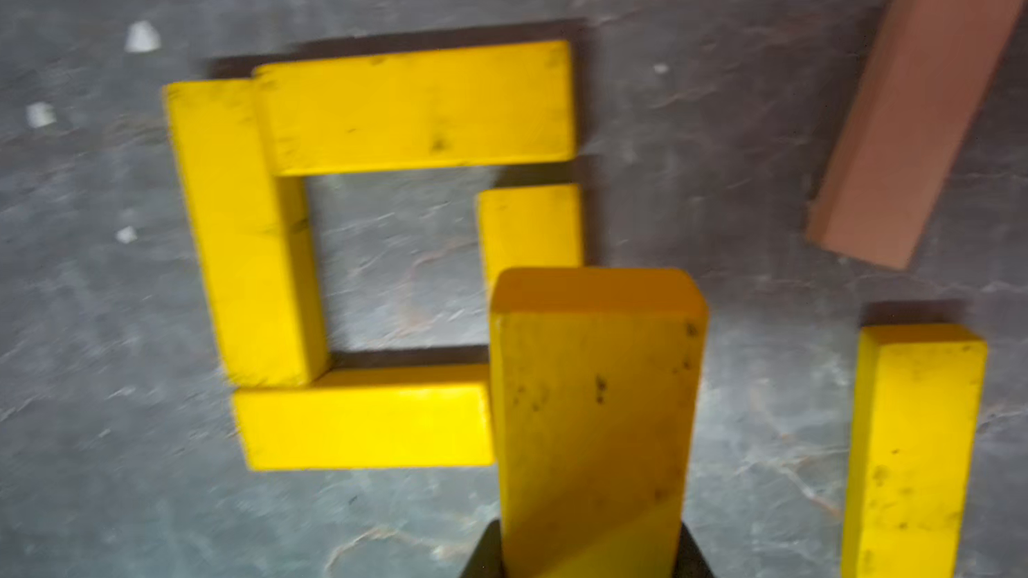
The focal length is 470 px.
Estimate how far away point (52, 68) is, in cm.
15.6
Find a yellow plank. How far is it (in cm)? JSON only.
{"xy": [597, 411], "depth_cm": 6.9}
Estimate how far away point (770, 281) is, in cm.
15.3
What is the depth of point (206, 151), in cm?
14.2
